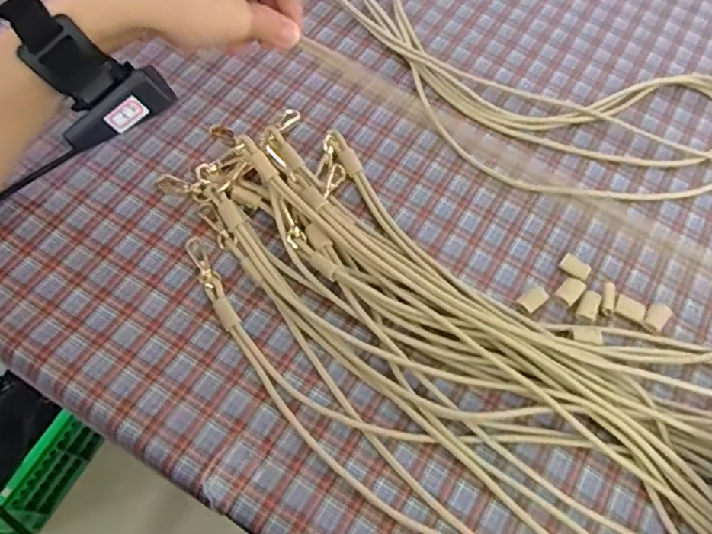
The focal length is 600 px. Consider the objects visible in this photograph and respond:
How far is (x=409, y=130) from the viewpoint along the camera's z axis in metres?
0.468

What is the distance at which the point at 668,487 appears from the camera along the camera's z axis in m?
0.341

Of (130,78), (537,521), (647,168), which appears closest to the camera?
(537,521)

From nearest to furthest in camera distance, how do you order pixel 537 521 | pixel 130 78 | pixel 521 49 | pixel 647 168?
pixel 537 521 < pixel 130 78 < pixel 647 168 < pixel 521 49

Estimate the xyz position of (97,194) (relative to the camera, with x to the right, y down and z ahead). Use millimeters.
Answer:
(-180, -51, 431)

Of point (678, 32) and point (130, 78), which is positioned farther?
point (678, 32)

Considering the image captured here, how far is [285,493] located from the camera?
1.131 feet

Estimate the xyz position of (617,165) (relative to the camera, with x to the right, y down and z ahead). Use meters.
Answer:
(0.204, -0.079, 0.459)

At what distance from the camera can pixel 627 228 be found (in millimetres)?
433

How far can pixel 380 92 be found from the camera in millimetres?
484

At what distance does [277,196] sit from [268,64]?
0.144m

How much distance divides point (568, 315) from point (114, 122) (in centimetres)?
32.6

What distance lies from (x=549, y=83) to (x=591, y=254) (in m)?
0.162

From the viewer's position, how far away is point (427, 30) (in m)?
0.520

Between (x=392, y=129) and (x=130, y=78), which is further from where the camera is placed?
(x=392, y=129)

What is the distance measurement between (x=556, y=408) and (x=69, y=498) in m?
0.966

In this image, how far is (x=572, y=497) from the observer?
1.148ft

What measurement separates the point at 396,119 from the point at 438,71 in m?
0.059

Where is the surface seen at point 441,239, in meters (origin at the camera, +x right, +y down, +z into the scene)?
(0.061, -0.020, 0.425)

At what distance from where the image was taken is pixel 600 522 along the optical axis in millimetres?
344

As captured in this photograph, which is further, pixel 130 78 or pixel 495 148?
pixel 495 148

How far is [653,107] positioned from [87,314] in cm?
45.9

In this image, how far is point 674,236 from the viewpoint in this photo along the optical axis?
43.0 centimetres
